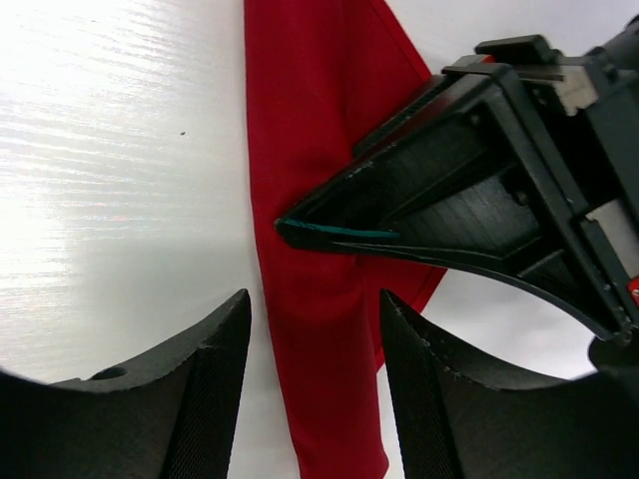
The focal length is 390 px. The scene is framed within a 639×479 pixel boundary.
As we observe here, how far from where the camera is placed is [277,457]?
0.602ft

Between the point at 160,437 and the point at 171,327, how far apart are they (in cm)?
9.1

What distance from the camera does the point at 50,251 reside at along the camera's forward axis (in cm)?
12.7

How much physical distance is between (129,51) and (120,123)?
0.077ft

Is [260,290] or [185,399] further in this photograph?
[260,290]

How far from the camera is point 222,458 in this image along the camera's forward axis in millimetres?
102

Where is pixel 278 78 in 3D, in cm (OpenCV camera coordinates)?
(-1.5, -6.1, 14.7)

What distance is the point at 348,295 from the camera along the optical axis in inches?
6.56

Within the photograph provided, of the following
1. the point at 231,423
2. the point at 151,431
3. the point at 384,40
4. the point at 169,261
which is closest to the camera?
the point at 151,431

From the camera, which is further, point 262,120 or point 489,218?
point 262,120

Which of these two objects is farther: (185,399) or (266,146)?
(266,146)

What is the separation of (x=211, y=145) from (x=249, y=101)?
22 millimetres

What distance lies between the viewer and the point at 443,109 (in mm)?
109

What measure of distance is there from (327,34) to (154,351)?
5.15 inches

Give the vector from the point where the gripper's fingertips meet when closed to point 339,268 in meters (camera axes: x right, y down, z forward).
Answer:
(0.011, -0.009, 0.014)

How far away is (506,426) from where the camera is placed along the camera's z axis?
52 millimetres

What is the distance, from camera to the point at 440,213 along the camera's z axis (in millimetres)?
129

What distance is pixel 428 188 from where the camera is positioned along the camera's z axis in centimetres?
12.5

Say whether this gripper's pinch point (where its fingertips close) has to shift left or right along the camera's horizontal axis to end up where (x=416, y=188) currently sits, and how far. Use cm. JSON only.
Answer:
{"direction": "right", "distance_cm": 3.4}

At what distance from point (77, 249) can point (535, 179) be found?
0.145 m

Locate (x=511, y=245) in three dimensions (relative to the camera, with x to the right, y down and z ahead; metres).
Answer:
(0.065, 0.002, 0.130)

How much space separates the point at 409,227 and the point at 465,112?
0.135ft

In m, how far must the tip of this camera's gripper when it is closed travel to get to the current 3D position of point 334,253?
0.021

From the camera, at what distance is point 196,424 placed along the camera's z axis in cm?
8.1

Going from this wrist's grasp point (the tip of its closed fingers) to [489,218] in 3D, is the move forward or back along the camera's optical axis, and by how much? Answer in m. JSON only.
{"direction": "back", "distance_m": 0.022}

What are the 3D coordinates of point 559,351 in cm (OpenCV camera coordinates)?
(17.6, 8.1, 28.1)

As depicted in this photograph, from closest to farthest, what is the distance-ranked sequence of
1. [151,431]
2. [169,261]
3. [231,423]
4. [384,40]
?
[151,431], [231,423], [169,261], [384,40]
